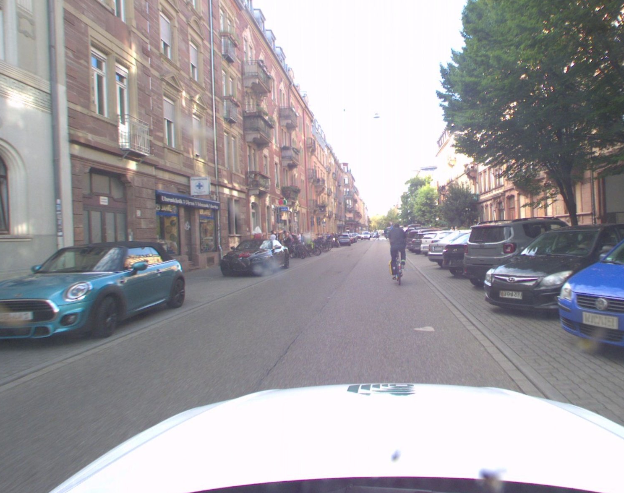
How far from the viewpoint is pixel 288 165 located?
37.6m

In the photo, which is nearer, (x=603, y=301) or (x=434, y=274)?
(x=603, y=301)

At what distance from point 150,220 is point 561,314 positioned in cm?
1395

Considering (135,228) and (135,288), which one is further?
(135,228)

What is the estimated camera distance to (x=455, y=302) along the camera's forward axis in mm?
8400

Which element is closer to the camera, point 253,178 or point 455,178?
point 253,178

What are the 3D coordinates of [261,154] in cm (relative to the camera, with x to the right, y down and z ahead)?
(-340, -649, 2955)

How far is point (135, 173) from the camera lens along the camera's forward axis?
1465 centimetres

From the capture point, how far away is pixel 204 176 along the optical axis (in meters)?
20.3

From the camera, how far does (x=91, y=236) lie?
1298 cm

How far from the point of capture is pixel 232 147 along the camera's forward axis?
933 inches

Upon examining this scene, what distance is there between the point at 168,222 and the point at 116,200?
399 centimetres

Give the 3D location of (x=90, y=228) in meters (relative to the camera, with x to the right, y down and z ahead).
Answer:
(-6.21, -0.56, 12.85)

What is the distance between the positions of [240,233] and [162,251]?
15.7m

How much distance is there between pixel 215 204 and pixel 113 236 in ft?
24.2

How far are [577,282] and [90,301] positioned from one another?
668cm

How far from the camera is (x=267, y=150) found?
1218 inches

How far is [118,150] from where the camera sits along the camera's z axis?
44.7ft

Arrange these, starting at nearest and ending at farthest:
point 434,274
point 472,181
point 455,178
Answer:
point 434,274, point 472,181, point 455,178

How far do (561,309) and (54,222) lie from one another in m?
11.7

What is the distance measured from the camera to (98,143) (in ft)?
41.8

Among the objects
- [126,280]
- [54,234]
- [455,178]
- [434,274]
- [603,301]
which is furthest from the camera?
[455,178]

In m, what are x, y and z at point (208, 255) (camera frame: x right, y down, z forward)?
(-4.71, 0.39, 20.25)
